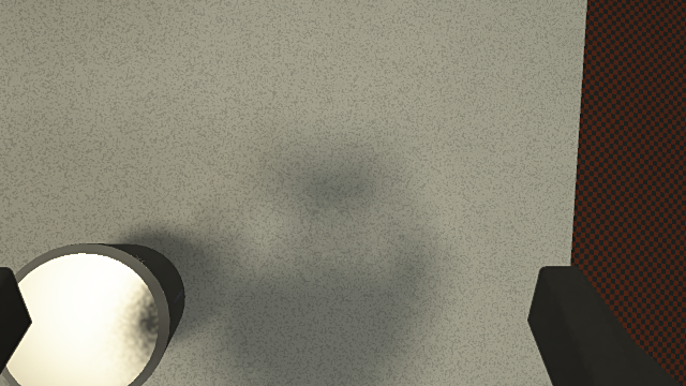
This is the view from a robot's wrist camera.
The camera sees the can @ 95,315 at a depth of 22.5 cm.
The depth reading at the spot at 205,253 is 35.4 cm.
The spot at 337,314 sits 36.8 cm from the camera.
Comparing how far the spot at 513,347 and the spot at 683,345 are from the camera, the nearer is the spot at 513,347.
